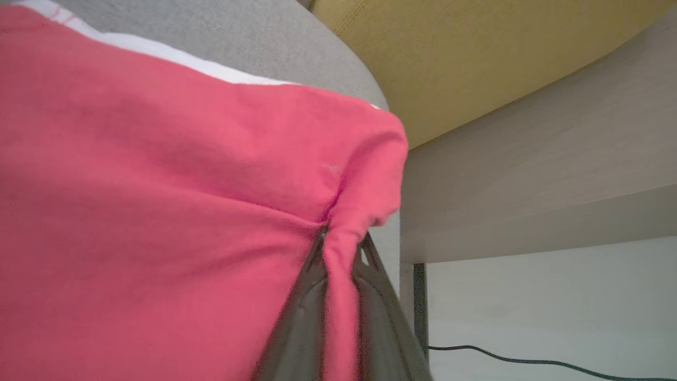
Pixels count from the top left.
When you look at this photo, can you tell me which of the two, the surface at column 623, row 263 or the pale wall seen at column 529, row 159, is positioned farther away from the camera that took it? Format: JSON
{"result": "surface at column 623, row 263"}
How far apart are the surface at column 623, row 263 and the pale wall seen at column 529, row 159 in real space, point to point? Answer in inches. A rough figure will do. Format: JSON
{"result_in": 12}
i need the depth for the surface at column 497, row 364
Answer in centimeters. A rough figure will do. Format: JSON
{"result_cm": 57}
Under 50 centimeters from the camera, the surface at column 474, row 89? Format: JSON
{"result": true}
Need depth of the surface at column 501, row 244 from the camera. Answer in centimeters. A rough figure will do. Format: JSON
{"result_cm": 51}
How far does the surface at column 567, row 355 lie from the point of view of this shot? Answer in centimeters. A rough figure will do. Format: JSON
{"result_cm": 48}
